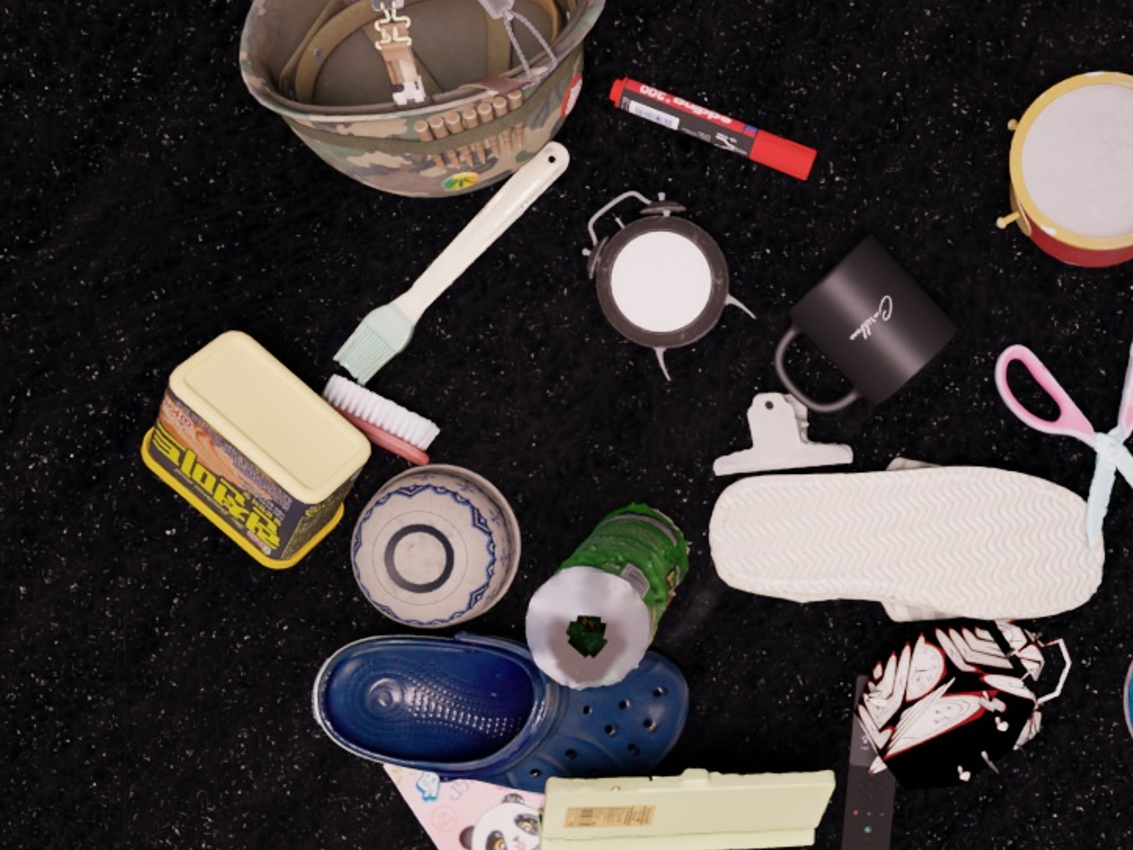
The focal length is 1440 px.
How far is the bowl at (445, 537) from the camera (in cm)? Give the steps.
Edge pixels: (350, 548), (520, 548)
Physical size parallel to the image plane ~ 11.7 cm
Size in pixels = 520 - 350 = 170 px
Distance from the camera = focal length * physical size / size in pixels = 1440 * 11.7 / 170 = 99.1 cm
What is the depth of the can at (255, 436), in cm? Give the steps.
Edge pixels: (170, 374), (339, 521)
Physical size parallel to the image plane ~ 14.8 cm
Size in pixels = sqrt((339 - 170)**2 + (521 - 374)**2) = 224 px
Distance from the camera = focal length * physical size / size in pixels = 1440 * 14.8 / 224 = 95.1 cm
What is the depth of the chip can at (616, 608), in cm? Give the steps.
Edge pixels: (677, 527), (544, 673)
Physical size parallel to the image plane ~ 12.5 cm
Size in pixels = sqrt((677 - 544)**2 + (673 - 527)**2) = 197 px
Distance from the camera = focal length * physical size / size in pixels = 1440 * 12.5 / 197 = 91.4 cm
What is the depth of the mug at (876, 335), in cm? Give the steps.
Edge pixels: (792, 396), (916, 282)
Physical size parallel to the image plane ~ 11.4 cm
Size in pixels = sqrt((916 - 792)**2 + (396 - 282)**2) = 168 px
Distance from the camera = focal length * physical size / size in pixels = 1440 * 11.4 / 168 = 97.7 cm
